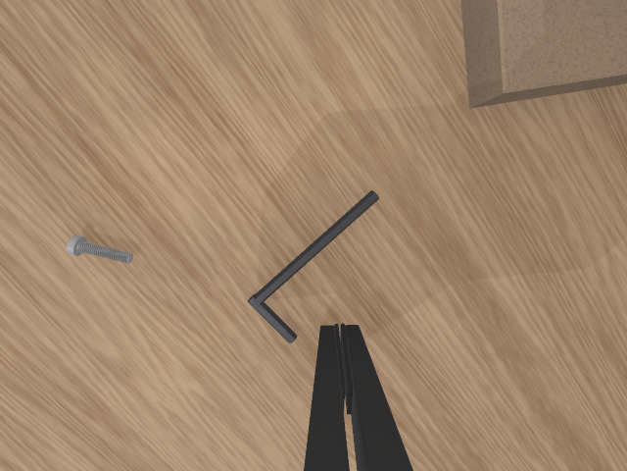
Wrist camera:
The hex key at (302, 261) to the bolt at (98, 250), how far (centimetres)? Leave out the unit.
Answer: 7.7
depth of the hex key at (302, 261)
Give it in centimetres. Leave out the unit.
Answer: 12.4
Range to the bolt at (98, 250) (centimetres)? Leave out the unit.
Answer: 11.5
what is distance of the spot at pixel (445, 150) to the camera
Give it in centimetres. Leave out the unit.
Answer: 12.6
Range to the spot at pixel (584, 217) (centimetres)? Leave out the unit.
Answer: 13.5
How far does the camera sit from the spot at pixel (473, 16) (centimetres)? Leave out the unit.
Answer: 11.2
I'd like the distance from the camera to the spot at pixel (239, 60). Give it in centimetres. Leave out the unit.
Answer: 11.5
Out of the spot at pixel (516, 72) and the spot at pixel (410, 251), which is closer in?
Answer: spot at pixel (516, 72)
